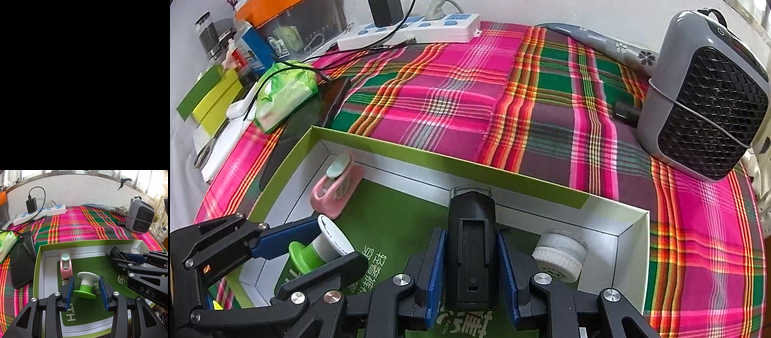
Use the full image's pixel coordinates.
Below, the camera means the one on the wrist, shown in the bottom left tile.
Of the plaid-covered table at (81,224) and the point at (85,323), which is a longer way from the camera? The plaid-covered table at (81,224) lies farther out.
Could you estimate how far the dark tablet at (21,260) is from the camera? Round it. About 13 centimetres.
